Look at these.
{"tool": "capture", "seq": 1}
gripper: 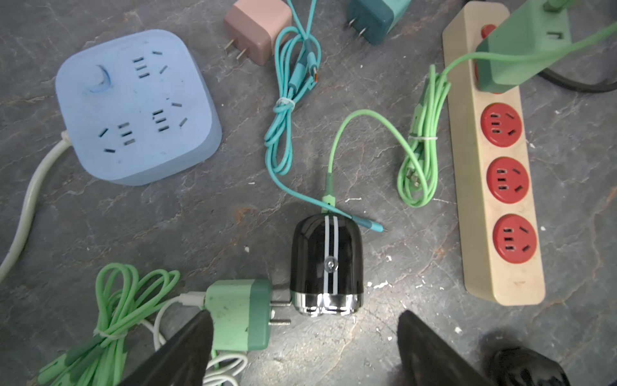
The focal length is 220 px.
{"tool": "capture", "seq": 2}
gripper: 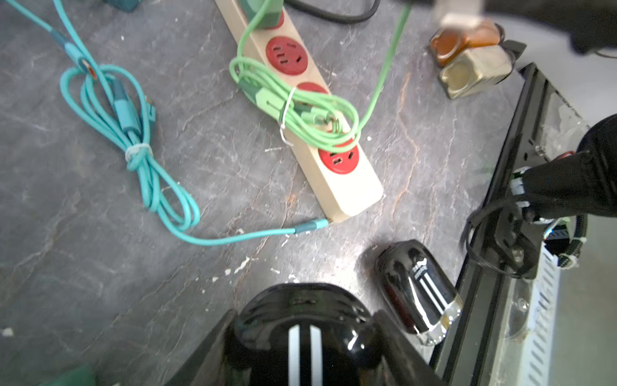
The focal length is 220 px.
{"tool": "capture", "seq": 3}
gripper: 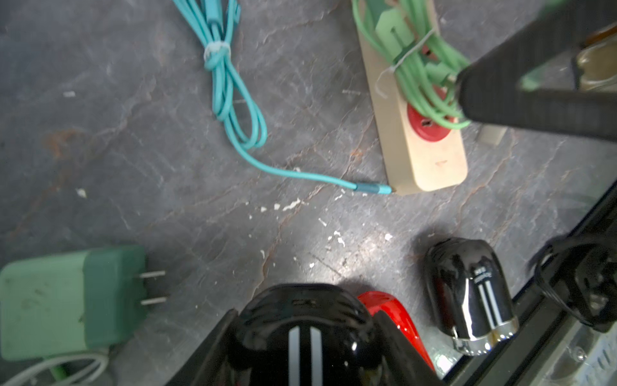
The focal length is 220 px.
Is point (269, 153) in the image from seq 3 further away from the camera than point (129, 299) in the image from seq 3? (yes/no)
yes
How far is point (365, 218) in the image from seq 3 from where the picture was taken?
Roughly 16.3 centimeters from the viewpoint.
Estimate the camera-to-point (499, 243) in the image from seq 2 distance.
That's 24.0 centimeters.
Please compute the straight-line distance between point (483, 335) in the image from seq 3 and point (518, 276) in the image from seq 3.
Looks like 9.5 centimeters.
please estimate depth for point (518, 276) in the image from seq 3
Looks like 19.8 centimeters.
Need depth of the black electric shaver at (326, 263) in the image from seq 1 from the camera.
Roughly 15.6 centimeters.
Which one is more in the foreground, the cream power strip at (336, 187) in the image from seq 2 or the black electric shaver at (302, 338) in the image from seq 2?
It's the black electric shaver.
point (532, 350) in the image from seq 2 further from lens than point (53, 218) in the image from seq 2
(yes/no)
yes
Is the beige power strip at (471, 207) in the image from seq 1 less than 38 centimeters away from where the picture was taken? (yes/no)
yes
